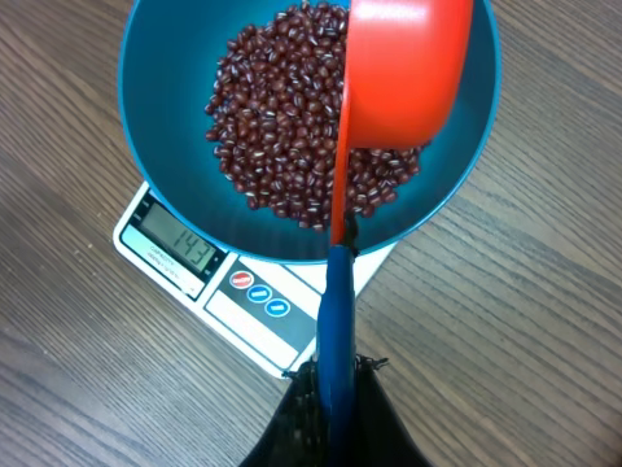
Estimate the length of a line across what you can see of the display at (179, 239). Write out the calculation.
Physical size ≈ 5.0 cm
Endpoints: (146, 214), (207, 261)
Size in pixels = sqrt((207 - 146)^2 + (261 - 214)^2) = 77 px
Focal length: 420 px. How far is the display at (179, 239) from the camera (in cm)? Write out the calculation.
Distance from the camera = focal length * physical size / size in pixels = 420 * 5.0 / 77 = 27.3 cm
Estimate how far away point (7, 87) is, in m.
0.300
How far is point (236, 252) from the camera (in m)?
0.175
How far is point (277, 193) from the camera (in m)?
0.223
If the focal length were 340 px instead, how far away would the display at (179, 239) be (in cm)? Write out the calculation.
Distance from the camera = focal length * physical size / size in pixels = 340 * 5.0 / 77 = 22.1 cm
